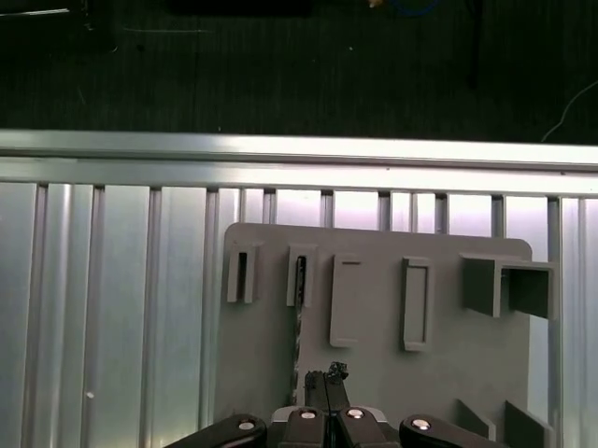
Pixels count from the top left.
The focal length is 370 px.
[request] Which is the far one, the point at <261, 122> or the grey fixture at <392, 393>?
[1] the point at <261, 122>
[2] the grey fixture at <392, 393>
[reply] 1
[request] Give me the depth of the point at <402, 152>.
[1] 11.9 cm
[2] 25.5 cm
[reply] 2
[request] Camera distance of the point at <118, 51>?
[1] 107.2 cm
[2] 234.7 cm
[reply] 1
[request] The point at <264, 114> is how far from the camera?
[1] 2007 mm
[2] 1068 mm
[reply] 2
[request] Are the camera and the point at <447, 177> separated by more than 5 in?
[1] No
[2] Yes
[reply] 2
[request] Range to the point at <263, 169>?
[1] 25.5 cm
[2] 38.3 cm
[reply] 1
